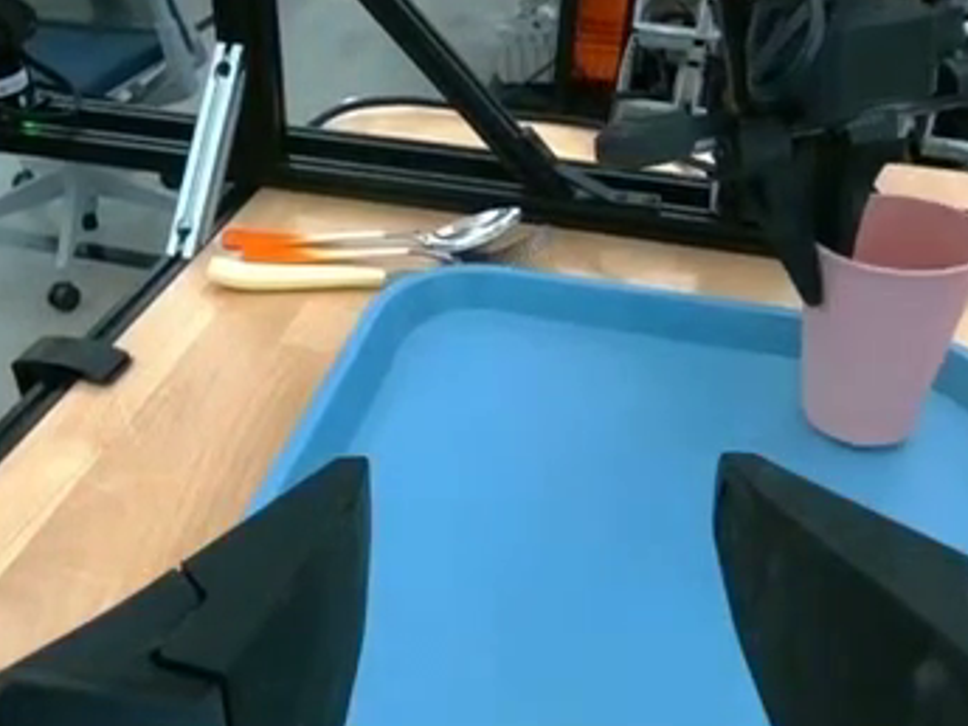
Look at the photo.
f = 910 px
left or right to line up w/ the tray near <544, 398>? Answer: right
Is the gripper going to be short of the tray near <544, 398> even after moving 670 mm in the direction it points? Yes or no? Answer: No
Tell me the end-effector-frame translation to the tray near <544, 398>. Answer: Right: 38 mm, then down: 147 mm, then forward: 345 mm
